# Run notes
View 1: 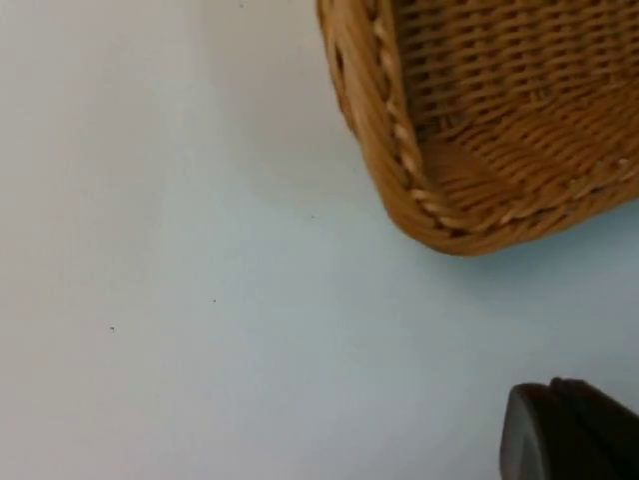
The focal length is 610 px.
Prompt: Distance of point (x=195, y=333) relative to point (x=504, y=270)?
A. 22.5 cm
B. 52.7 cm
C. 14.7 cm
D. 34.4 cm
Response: C. 14.7 cm

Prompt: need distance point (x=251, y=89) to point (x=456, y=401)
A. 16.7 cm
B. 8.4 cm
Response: A. 16.7 cm

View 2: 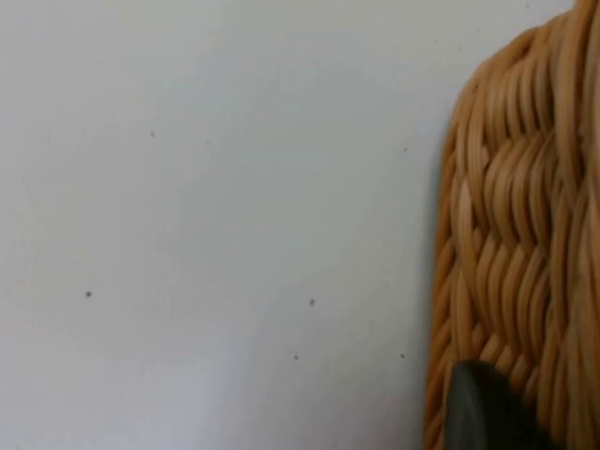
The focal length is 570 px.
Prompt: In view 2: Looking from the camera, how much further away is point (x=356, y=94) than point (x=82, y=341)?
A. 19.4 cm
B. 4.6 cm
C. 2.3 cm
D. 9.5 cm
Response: C. 2.3 cm

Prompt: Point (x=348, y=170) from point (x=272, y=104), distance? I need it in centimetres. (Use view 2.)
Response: 2.6 cm.

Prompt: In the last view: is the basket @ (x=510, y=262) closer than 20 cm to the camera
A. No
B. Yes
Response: B. Yes

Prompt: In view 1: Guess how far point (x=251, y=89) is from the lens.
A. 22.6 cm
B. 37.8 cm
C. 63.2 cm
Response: A. 22.6 cm

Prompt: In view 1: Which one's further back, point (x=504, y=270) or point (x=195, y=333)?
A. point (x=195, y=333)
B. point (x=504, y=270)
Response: B. point (x=504, y=270)

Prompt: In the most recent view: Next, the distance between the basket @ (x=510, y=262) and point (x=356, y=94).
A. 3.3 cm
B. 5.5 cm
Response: B. 5.5 cm

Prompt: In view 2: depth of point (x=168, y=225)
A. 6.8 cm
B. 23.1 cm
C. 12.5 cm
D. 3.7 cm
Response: C. 12.5 cm

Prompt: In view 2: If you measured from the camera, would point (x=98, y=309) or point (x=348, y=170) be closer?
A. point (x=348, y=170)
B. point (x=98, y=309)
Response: B. point (x=98, y=309)

